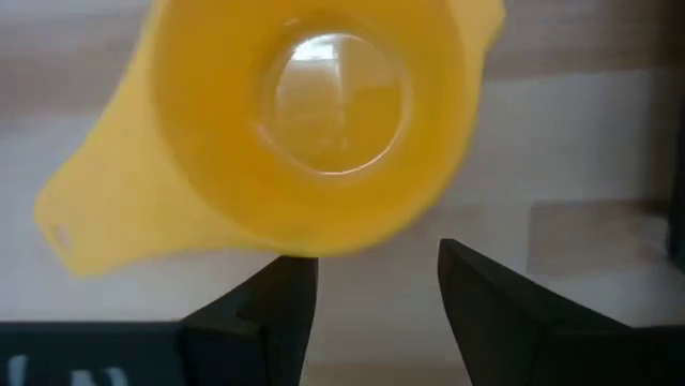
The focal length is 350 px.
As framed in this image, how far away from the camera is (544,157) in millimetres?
127

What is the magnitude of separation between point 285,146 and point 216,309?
0.240 feet

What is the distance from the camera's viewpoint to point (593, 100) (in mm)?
121

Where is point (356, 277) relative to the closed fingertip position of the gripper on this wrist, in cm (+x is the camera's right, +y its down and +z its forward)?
(-0.7, 1.4, 3.4)

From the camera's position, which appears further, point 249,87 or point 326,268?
point 326,268

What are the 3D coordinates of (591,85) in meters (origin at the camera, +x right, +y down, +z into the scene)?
(0.085, -0.039, 0.120)

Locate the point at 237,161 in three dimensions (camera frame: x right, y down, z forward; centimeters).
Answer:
(-3.5, -1.2, 11.1)

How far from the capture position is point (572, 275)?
0.443 ft

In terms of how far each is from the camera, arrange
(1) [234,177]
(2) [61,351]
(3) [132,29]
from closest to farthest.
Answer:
(2) [61,351] → (1) [234,177] → (3) [132,29]

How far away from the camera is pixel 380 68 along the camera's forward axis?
119mm

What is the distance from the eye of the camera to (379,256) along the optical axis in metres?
0.141

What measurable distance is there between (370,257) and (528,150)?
2.83 inches

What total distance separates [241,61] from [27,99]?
100 millimetres

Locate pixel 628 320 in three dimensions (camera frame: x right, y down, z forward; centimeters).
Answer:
(11.2, 4.9, 13.7)

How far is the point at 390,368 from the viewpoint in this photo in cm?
15.1

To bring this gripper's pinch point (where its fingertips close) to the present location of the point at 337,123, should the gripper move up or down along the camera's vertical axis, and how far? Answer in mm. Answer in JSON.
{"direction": "up", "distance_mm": 45}

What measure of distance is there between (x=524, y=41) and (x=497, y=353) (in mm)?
103

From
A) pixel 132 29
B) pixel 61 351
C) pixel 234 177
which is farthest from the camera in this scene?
pixel 132 29

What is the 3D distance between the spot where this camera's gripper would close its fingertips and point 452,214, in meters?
0.041

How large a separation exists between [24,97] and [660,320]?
0.889 feet

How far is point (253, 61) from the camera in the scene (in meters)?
0.115

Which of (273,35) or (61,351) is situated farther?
(273,35)

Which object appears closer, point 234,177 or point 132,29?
point 234,177

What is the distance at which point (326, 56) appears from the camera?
121mm

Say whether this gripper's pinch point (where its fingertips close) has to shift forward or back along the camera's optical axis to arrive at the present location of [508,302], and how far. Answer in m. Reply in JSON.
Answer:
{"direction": "back", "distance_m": 0.043}

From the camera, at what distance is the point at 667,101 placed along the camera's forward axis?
4.69 inches
